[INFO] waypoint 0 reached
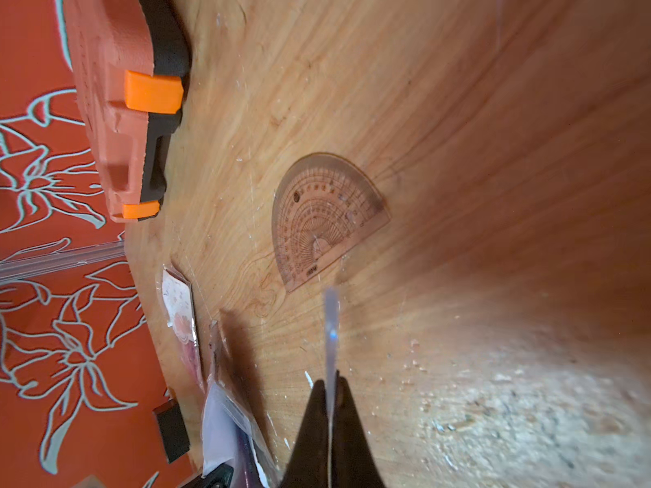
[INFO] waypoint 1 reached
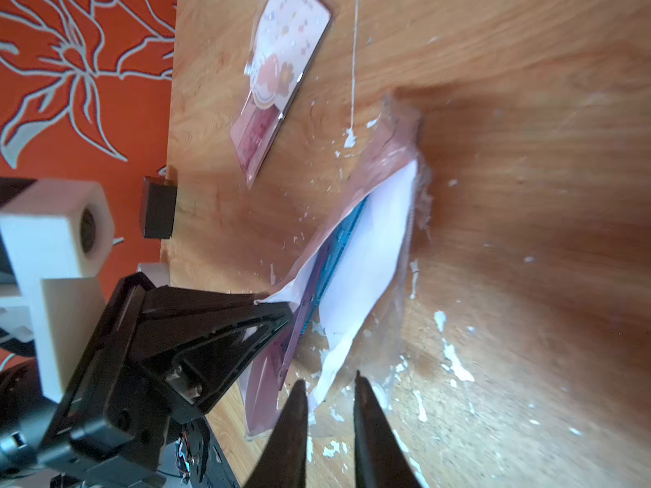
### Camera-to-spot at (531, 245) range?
112 millimeters

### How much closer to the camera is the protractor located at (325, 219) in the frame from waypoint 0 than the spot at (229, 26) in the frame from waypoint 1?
210 millimeters

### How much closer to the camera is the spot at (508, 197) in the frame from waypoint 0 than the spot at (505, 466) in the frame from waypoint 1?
36 millimeters

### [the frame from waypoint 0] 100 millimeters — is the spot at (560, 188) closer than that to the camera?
yep

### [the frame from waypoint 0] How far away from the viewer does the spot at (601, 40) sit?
62 millimeters

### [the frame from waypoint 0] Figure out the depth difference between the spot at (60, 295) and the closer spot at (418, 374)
607 millimeters

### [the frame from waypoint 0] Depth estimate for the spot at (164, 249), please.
432 millimeters

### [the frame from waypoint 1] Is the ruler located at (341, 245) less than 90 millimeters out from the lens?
nope

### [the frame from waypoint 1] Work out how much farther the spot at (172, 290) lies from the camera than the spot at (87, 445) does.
45 millimeters

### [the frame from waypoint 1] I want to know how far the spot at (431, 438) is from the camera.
144 millimeters

